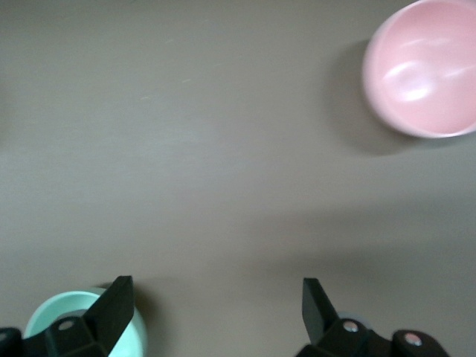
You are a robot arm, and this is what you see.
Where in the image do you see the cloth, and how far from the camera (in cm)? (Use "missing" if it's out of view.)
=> missing
Q: Based on the wrist camera image, which vertical direction must the end effector shift to point directly at the pink bowl at (423, 71)? (Use "missing" if it's out of view.)
=> Looks like up.
